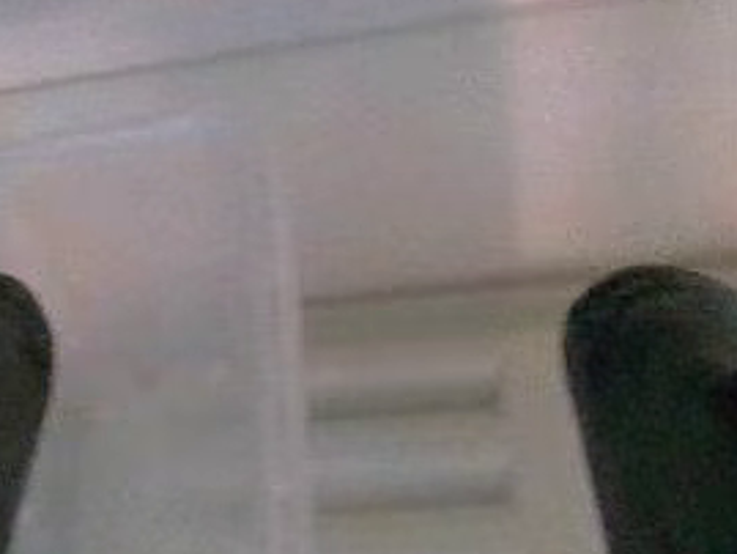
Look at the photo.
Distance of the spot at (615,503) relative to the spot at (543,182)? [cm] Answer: approx 24.7 cm
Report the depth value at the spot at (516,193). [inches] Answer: The spot at (516,193) sits about 13.1 in away.
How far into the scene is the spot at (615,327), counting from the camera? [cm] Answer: Looks like 9.5 cm.
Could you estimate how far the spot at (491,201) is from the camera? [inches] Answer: Depth: 13.2 in.
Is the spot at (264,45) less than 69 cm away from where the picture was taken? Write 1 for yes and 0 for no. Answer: 1
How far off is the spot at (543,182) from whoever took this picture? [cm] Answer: It's 33.0 cm away.
